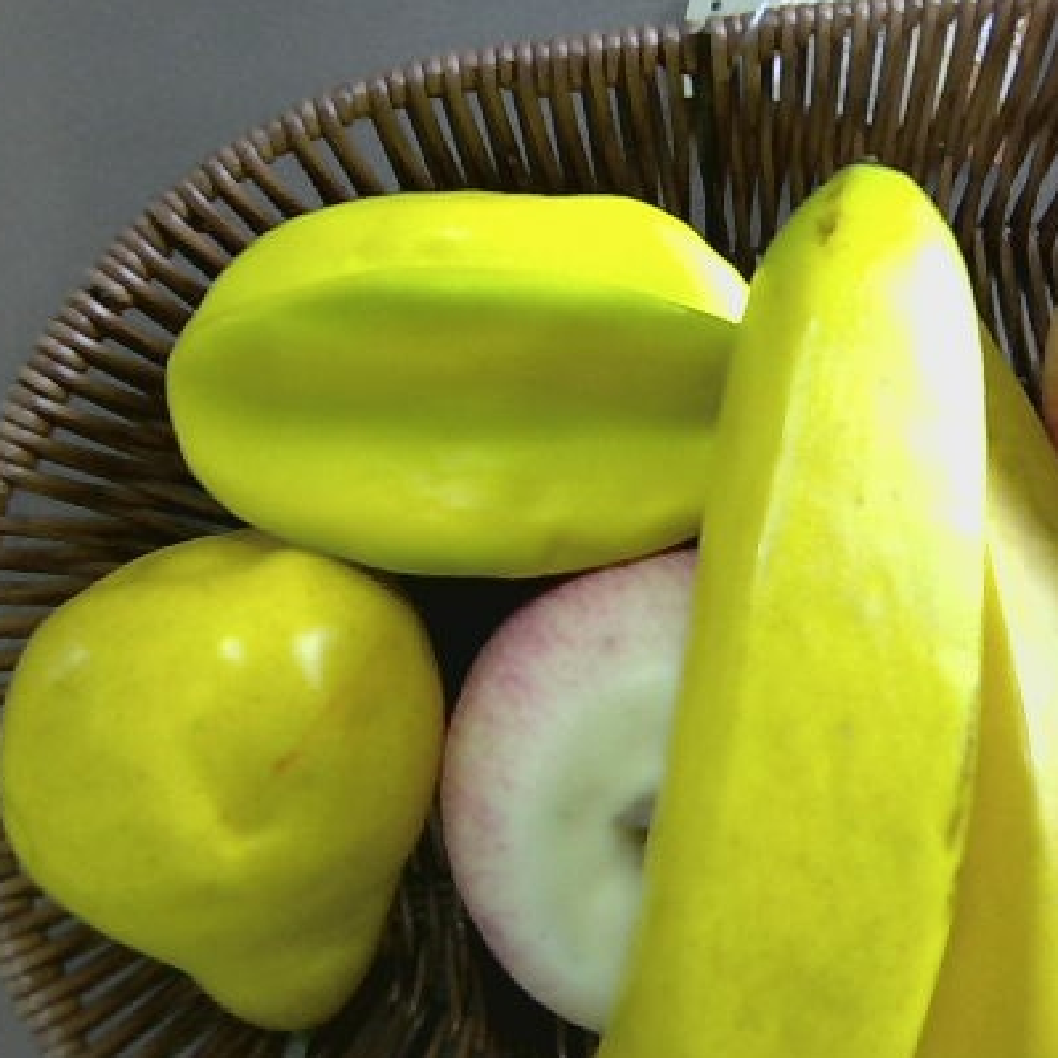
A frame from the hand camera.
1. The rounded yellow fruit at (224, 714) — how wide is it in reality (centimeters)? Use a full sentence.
The rounded yellow fruit at (224, 714) has a width of 6.6cm.
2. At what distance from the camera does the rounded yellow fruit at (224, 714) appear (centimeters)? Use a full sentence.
The distance from the camera to the rounded yellow fruit at (224, 714) is 17.8cm.
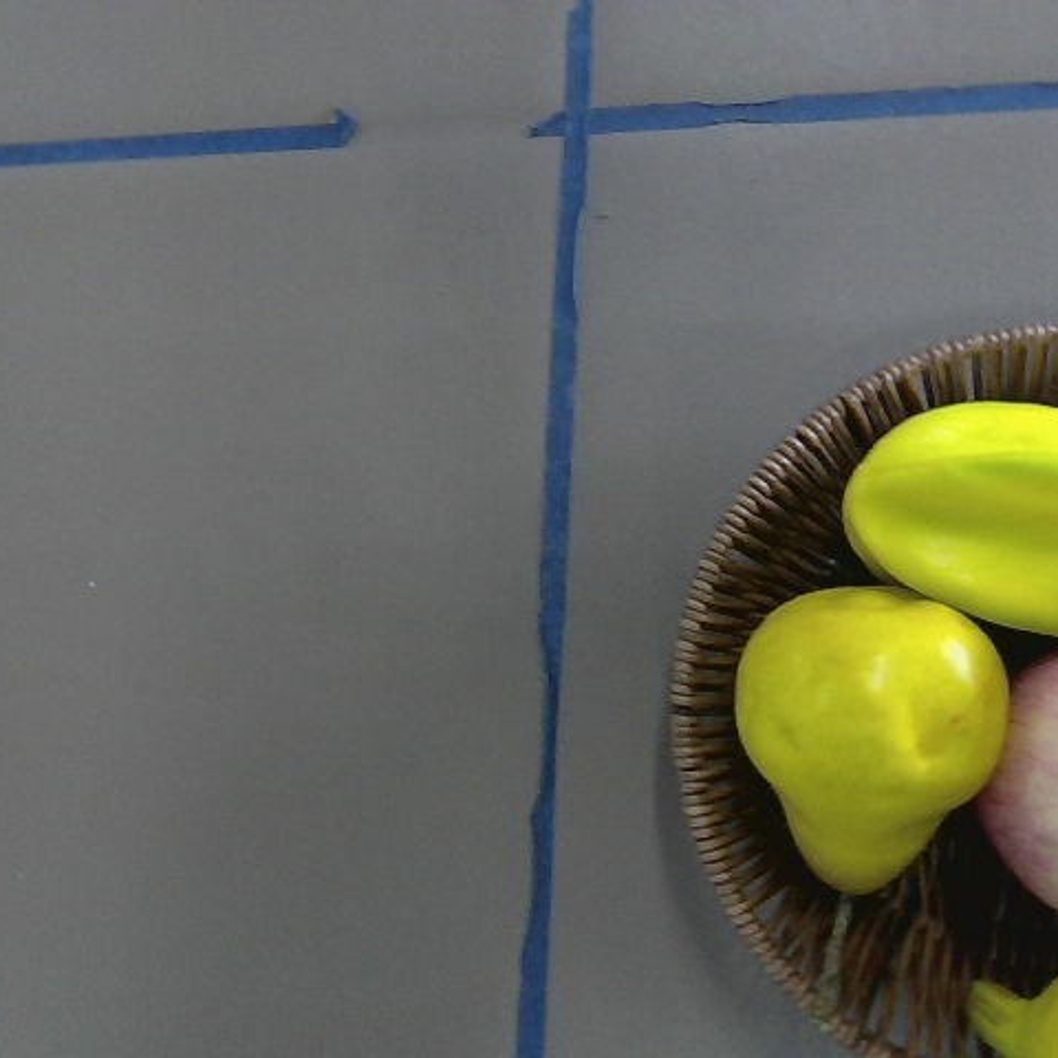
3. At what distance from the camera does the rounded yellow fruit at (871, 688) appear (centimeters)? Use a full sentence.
The distance from the camera to the rounded yellow fruit at (871, 688) is 26.5cm.
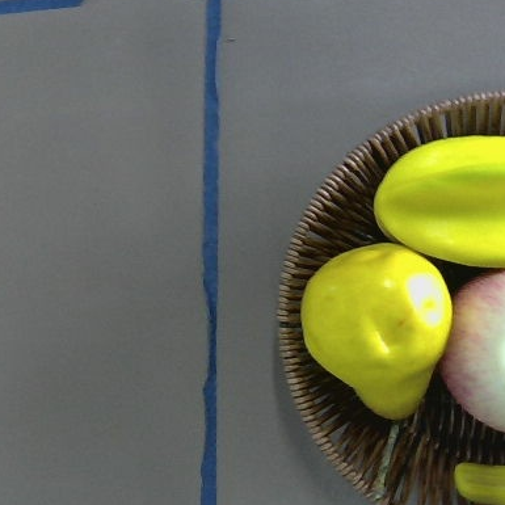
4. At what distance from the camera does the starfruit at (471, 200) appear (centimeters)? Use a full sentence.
The distance from the camera to the starfruit at (471, 200) is 28.4cm.
